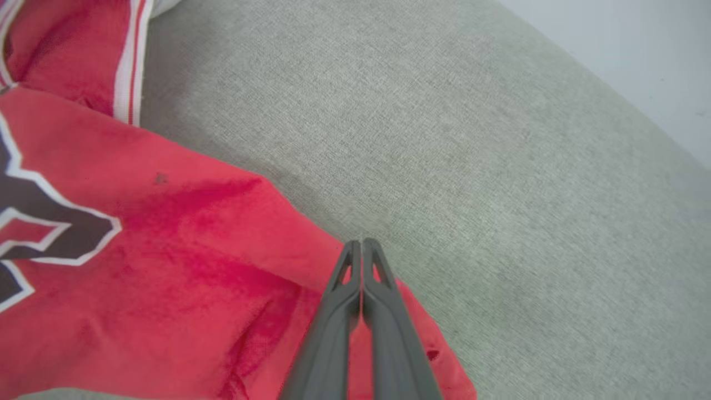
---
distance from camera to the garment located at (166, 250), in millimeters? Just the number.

125

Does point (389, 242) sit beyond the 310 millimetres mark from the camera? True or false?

False

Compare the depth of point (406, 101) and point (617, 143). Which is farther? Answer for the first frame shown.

point (617, 143)

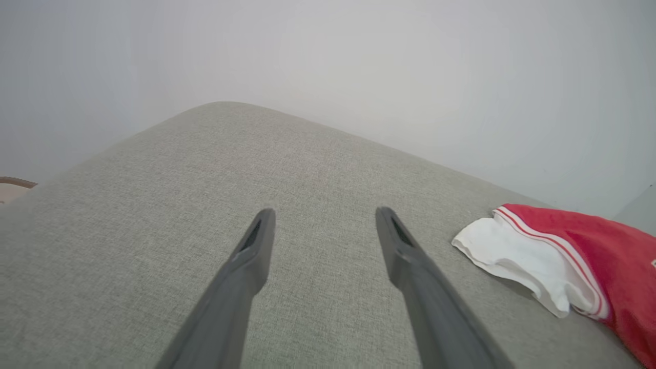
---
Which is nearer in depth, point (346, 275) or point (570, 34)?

point (346, 275)

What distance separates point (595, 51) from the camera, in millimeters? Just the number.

462

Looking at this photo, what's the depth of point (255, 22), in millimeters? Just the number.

532

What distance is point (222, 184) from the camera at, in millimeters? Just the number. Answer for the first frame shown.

124

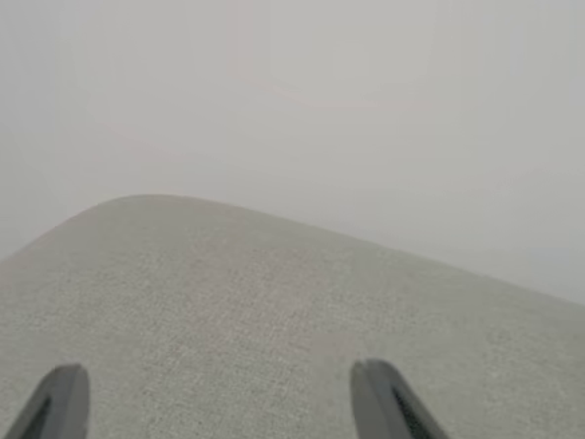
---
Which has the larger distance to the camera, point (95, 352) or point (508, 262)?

point (508, 262)

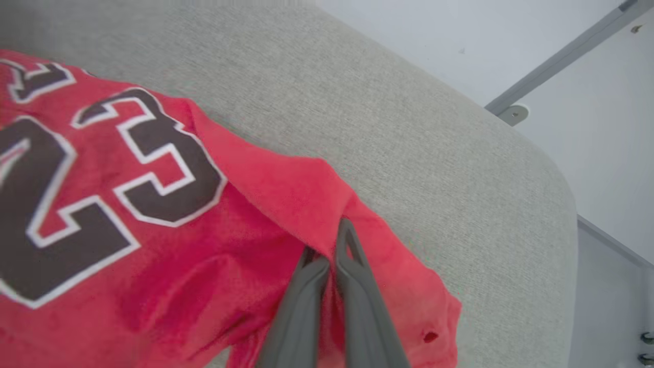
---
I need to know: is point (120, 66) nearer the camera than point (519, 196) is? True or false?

True

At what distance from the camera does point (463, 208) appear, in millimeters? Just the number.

235

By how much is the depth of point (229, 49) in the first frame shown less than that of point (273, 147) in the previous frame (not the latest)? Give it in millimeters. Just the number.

522

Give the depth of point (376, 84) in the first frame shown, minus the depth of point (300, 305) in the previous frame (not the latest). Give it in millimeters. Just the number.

-232

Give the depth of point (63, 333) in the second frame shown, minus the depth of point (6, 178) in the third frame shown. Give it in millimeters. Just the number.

-652

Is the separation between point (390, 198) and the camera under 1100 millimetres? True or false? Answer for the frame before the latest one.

True

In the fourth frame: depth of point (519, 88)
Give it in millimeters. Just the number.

425

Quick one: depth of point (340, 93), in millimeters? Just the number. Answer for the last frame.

231

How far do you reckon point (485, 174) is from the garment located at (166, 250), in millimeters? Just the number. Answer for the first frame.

185

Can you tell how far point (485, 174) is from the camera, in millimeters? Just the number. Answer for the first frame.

180

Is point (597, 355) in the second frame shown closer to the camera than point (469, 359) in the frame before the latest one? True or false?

True

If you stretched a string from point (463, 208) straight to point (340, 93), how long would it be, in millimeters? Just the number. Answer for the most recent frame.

156

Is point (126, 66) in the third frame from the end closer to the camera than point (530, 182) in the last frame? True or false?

False

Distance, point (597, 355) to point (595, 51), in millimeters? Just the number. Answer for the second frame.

565

